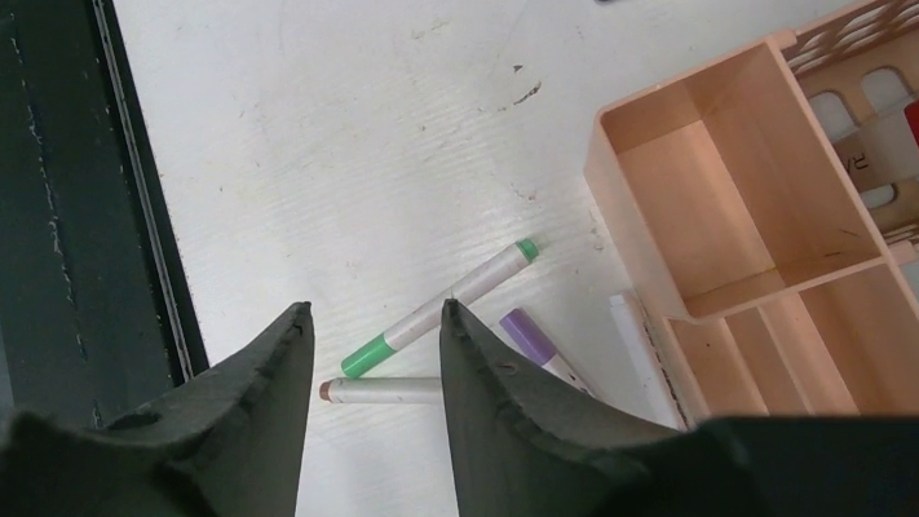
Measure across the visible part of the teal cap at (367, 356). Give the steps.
Actual size ≈ 2.9 cm
Edge pixels: (344, 372), (387, 344)
Size in the image = √((387 − 344)² + (372 − 344)²) = 51 px
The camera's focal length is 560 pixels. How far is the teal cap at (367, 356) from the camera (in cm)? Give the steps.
Depth = focal length × actual size / size in the image = 560 × 2.9 / 51 = 31.8 cm
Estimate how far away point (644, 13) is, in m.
0.286
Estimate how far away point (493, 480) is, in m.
0.076
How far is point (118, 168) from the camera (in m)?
0.378
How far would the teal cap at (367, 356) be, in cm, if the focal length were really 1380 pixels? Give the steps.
Depth = focal length × actual size / size in the image = 1380 × 2.9 / 51 = 78.5 cm
